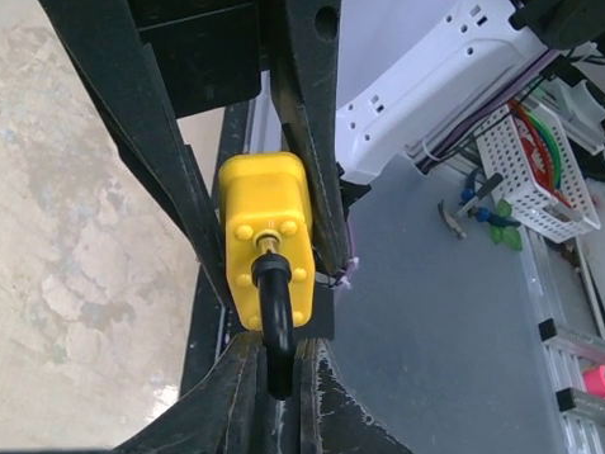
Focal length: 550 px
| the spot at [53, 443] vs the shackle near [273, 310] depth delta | 258 mm |
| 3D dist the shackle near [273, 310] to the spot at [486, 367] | 640 mm |
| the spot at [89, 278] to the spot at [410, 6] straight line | 528 mm |
